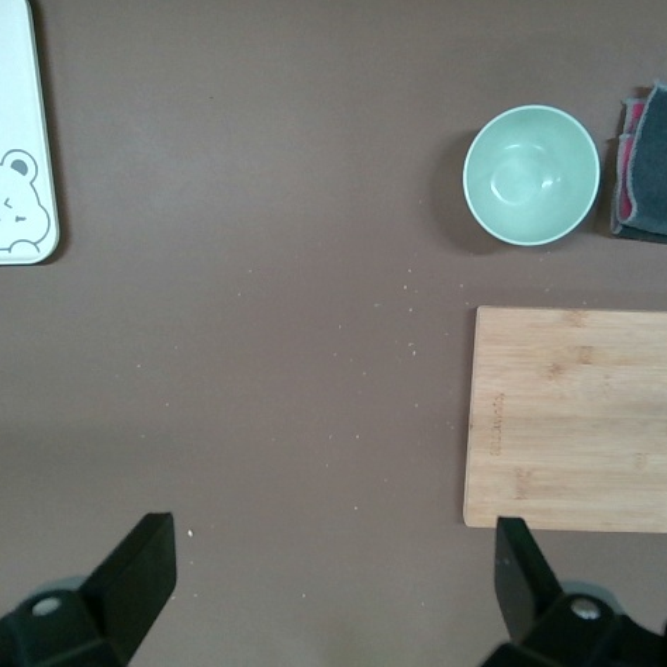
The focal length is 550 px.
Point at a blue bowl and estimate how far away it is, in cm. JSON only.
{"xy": [531, 168], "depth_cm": 51.4}
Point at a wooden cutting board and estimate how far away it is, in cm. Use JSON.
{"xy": [580, 445], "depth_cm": 56.6}
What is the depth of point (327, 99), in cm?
52.4
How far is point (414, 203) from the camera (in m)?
0.540
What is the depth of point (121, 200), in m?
0.546
